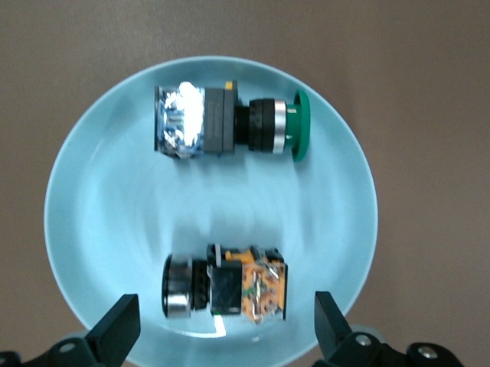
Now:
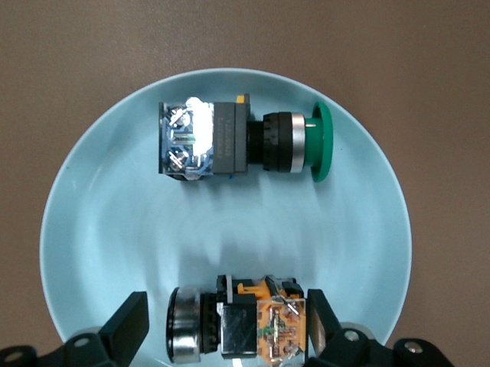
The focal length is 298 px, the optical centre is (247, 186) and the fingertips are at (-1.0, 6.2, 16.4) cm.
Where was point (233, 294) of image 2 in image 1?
[221, 259]
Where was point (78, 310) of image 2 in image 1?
[81, 277]
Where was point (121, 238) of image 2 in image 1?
[119, 210]
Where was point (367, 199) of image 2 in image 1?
[341, 179]
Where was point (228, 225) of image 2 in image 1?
[217, 200]
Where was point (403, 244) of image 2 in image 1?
[370, 220]
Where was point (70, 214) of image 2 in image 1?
[73, 188]
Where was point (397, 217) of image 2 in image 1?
[367, 196]
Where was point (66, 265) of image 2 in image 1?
[69, 235]
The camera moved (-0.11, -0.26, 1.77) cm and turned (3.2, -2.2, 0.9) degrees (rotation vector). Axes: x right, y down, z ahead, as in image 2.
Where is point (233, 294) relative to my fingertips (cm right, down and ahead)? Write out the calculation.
Same point in image 1: (221, 259)
Lens distortion: small
Corrected for the turn = (221, 259) rotated by (-3.2, 2.2, -0.9) degrees = (233, 277)
Disparity in y = 277 − 294 = -17 px
Pixels from centre = 277 − 186 = 91 px
Depth = (focal length × move down − pixels from centre × move ahead) / disparity = (298 × (-0.26) − 91 × 1.77) / (-17) = (-77.48 − 161.07) / (-17) = -238.55 / (-17) = 14.0 cm
Right of the camera = (x − centre x) × depth / focal length = (233 − 247) × 14.0 / 298 = -0.7 cm
Down from the camera = (y − centre y) × depth / focal length = (294 − 186) × 14.0 / 298 = 5.1 cm
Offset = (right, down, depth) − fingertips = (-0.7, 5.1, 14.0) − (-1.0, 6.2, 16.4) = (0.3, -1.1, -2.4) cm
Between the fingers? maybe
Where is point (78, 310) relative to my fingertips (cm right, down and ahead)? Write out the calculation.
Same point in image 1: (81, 277)
Lens distortion: small
Corrected for the turn = (81, 277) rotated by (-3.2, 2.2, -0.9) degrees = (94, 296)
Disparity in x = 94 − 78 = 16 px
Pixels from centre = 94 − 247 = -153 px
Depth = (focal length × move right − pixels from centre × move ahead) / disparity = (298 × (-0.11) − (-153) × 1.77) / 16 = (-32.78 − (-270.81)) / 16 = 238.03 / 16 = 14.9 cm
Right of the camera ≈ -8.6 cm
Down from the camera ≈ 6.3 cm
Offset = (right, down, depth) − fingertips = (-8.6, 6.3, 14.9) − (-1.0, 6.2, 16.4) = (-7.6, 0.1, -1.5) cm
Between the fingers? no
